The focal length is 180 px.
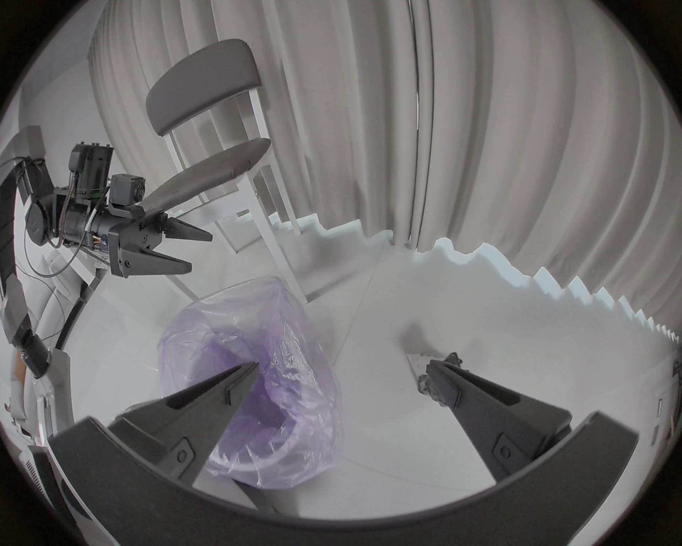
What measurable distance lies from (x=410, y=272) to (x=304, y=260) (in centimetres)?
40.0

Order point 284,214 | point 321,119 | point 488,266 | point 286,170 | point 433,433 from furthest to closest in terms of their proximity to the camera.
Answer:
point 284,214, point 286,170, point 488,266, point 321,119, point 433,433

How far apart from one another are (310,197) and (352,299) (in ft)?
1.737

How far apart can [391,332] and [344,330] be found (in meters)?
0.132

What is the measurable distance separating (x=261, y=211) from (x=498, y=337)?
0.680 m

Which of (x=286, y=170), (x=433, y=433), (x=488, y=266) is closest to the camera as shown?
(x=433, y=433)

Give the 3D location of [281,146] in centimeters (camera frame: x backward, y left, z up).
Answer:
(-61.5, 22.8, 49.7)

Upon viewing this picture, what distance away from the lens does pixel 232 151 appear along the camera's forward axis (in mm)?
348

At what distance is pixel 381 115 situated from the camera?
1.347ft

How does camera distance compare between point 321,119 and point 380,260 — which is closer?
point 321,119

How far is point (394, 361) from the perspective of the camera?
430 mm

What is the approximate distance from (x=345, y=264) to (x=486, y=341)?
516 mm

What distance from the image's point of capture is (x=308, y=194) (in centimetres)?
80.2

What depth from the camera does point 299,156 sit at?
26.12 inches

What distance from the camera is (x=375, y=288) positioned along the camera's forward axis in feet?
1.899

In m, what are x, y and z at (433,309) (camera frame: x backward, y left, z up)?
(-0.500, -0.277, -0.105)

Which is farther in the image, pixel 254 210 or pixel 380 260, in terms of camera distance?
pixel 380 260

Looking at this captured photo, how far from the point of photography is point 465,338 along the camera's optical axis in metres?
0.427

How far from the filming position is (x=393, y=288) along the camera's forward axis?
0.571 m

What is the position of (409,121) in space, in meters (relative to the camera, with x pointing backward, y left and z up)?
(-0.347, -0.168, 0.367)

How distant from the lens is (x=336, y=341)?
0.489 m

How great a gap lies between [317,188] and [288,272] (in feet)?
1.159

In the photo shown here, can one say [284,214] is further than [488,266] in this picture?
Yes
